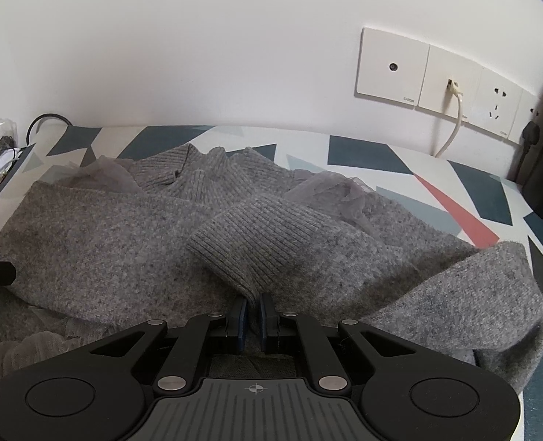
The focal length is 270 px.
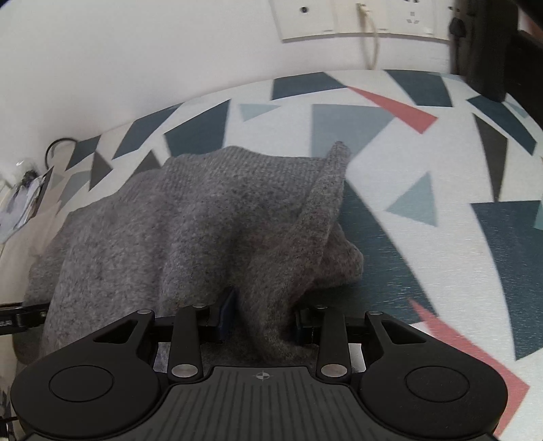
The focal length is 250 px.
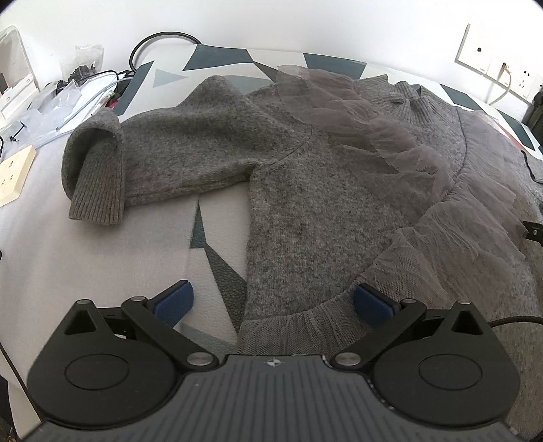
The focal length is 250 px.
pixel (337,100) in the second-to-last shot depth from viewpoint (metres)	0.295
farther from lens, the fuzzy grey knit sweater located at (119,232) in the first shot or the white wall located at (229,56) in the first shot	white wall
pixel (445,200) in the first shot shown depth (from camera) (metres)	0.270
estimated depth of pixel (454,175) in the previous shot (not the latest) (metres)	0.197
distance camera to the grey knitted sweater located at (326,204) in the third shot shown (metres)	0.181
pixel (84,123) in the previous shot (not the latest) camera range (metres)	0.406
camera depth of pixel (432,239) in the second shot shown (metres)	0.170
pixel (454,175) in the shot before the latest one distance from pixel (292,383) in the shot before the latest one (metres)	0.241
